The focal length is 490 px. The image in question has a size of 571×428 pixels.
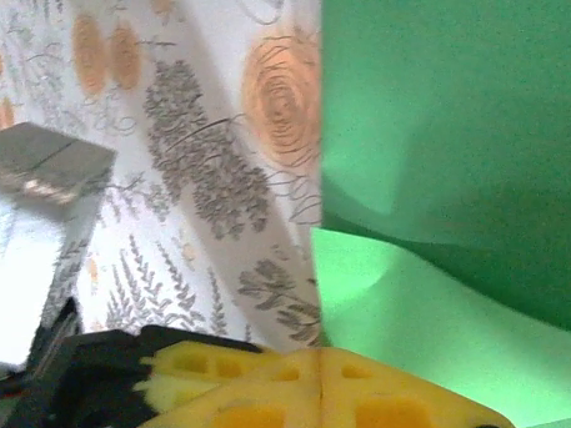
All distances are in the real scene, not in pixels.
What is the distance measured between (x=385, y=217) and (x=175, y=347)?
0.247ft

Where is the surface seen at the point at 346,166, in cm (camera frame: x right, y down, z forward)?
(1.7, -1.3, 13.2)

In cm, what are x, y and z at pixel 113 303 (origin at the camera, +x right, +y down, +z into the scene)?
(-10.1, 5.3, 29.6)

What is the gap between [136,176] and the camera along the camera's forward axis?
23.3 centimetres

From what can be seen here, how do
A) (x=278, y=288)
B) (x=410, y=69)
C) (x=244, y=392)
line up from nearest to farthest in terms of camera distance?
(x=244, y=392)
(x=410, y=69)
(x=278, y=288)

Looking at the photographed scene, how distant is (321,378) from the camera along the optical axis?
78mm

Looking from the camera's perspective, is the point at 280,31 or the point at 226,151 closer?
the point at 280,31

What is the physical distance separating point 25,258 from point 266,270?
8.5cm

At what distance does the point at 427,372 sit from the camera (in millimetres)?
122

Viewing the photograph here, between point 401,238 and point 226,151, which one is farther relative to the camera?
point 226,151

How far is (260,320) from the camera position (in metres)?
0.181

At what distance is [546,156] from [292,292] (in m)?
0.093

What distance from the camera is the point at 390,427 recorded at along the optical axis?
0.239 ft

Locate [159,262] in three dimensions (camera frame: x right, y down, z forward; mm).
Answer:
(-59, 23, 235)

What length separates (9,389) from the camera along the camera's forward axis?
13.4cm

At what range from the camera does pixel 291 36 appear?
0.446 feet

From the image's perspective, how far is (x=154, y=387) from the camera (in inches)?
5.18

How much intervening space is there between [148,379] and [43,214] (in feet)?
0.194

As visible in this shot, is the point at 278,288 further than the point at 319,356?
Yes

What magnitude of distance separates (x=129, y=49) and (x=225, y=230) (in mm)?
93

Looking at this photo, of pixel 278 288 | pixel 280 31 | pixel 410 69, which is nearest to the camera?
pixel 410 69

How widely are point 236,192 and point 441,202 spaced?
0.270 feet

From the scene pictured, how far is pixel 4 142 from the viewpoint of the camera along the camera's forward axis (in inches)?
4.02
